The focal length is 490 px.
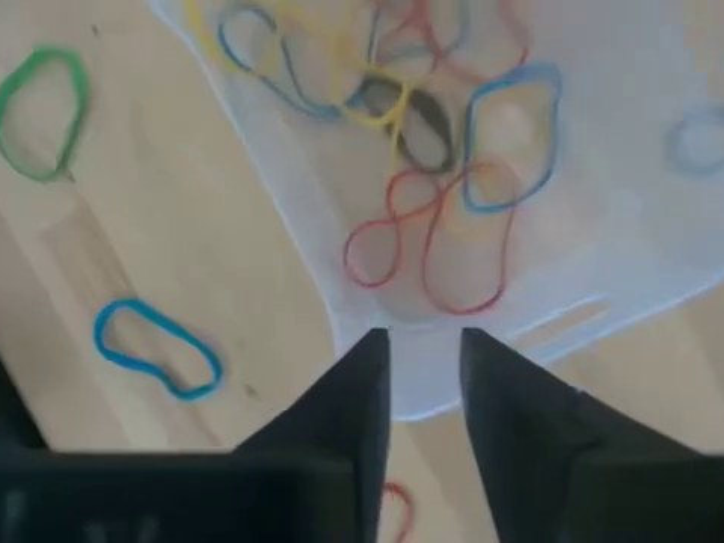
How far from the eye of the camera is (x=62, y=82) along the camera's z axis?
0.821ft

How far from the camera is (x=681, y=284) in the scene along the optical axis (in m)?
0.227

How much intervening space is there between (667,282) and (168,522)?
0.249 m

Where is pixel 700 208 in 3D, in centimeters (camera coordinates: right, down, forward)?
(15.6, -2.9, 22.2)

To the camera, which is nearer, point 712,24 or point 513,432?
point 513,432

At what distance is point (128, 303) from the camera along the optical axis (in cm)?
25.9

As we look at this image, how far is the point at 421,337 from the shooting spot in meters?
0.243

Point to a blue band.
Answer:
(157, 347)

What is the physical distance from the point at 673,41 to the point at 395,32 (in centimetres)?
12.5

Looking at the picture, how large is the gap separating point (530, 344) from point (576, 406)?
6.98 inches

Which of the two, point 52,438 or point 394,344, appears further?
point 52,438

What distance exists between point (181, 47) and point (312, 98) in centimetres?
7.1

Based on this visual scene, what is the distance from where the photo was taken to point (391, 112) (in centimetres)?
23.1

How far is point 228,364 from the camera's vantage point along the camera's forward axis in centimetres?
25.7

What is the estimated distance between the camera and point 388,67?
228mm

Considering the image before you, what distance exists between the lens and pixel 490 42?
8.78 inches

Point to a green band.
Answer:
[38, 110]

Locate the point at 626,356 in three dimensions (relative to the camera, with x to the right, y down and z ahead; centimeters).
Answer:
(12.7, 4.1, 23.3)

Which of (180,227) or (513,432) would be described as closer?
(513,432)
